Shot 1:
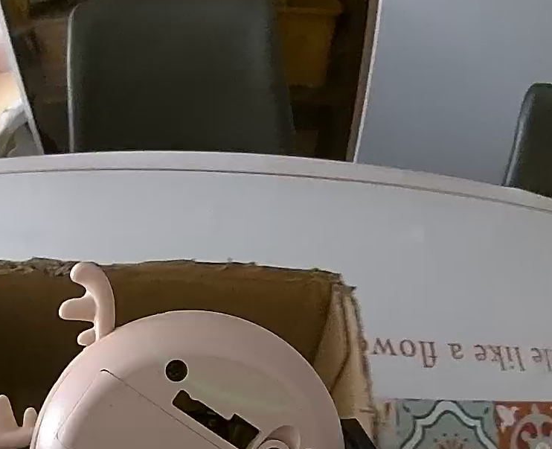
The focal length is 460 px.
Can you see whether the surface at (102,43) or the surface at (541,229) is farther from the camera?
surface at (102,43)
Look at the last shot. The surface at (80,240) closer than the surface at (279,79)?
yes
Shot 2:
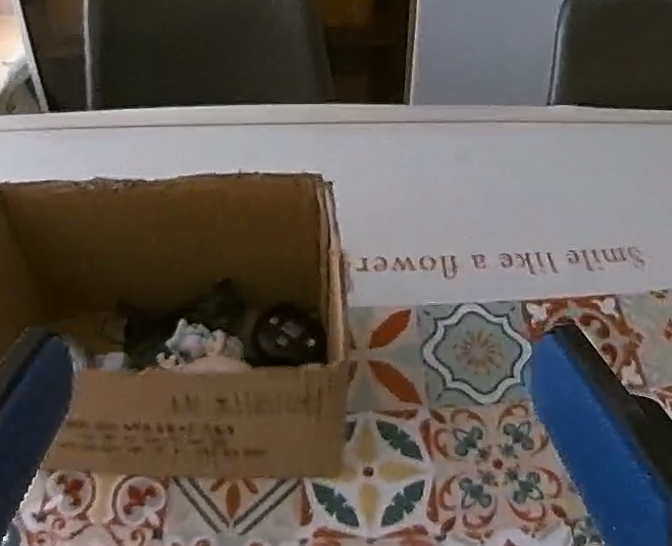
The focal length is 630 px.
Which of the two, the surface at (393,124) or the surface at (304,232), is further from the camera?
surface at (393,124)
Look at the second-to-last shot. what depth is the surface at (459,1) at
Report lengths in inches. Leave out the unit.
31.0
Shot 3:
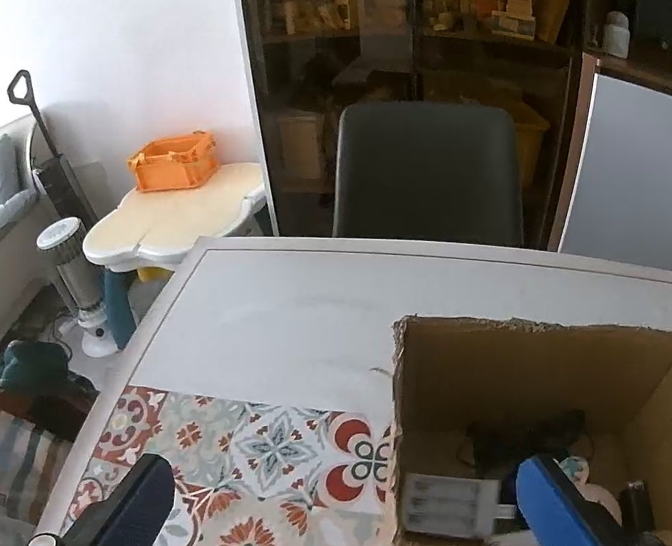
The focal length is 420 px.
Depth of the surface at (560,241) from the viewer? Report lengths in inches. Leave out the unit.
40.3
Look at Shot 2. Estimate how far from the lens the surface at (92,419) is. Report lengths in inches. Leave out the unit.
13.4
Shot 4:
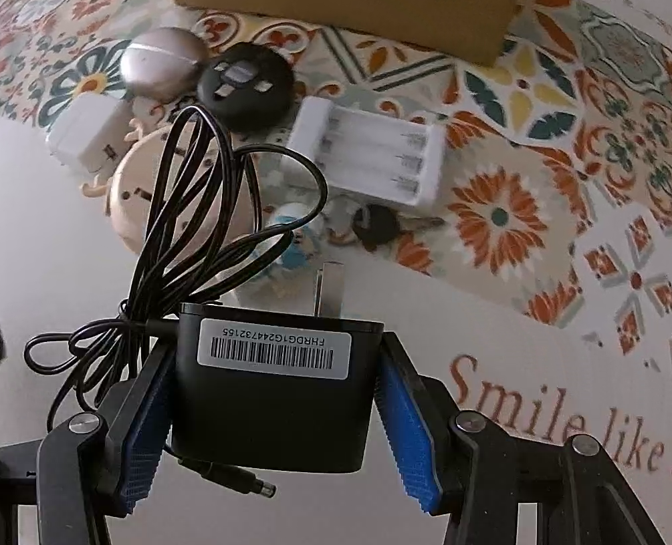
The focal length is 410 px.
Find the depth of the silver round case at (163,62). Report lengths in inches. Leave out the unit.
7.8
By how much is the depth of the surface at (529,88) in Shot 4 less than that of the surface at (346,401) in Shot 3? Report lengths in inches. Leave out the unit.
7.0
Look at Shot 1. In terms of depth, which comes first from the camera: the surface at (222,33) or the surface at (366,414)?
surface at (366,414)
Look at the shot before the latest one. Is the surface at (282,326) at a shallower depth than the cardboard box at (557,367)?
no
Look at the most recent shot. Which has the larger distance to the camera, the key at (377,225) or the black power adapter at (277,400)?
key
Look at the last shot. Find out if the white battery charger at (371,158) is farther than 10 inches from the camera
no
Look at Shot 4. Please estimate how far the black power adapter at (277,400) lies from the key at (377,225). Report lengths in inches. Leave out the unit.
4.4
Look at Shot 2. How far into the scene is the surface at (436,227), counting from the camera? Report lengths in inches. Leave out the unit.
23.0
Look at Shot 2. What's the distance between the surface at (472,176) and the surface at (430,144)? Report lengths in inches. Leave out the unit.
2.6
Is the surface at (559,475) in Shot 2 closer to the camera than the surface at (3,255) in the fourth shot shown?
no
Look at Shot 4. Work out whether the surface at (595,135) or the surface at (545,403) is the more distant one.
surface at (595,135)
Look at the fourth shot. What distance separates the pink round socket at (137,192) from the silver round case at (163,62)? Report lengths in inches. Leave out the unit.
3.7
